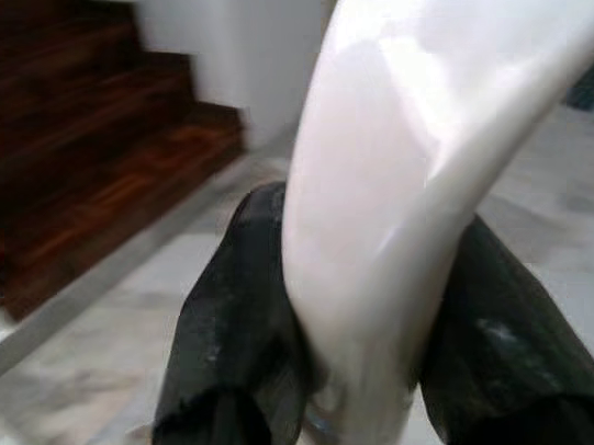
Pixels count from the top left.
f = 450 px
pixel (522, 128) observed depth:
7.2 centimeters
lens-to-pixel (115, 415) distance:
89.2 centimeters
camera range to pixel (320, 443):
7.4 centimeters
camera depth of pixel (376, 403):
7.1 centimeters
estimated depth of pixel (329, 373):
6.6 centimeters
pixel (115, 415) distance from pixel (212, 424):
95.5 centimeters
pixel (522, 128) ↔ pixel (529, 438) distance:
5.2 centimeters
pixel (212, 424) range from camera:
7.5 centimeters
